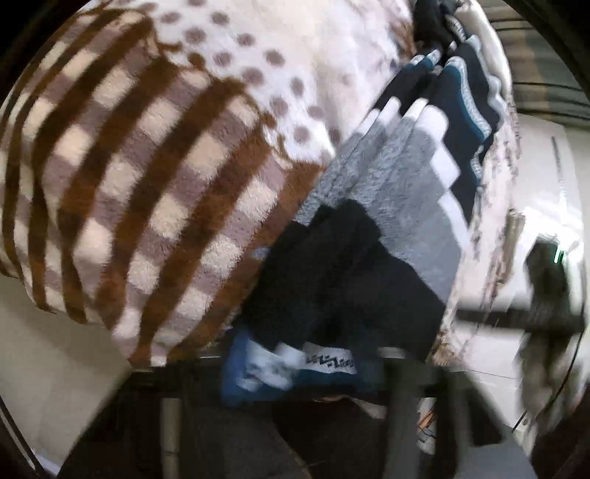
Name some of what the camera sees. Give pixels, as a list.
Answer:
- small striped garment [398, 206]
- brown-and-cream checked fleece blanket [140, 177]

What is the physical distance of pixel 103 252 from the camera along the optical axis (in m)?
0.115
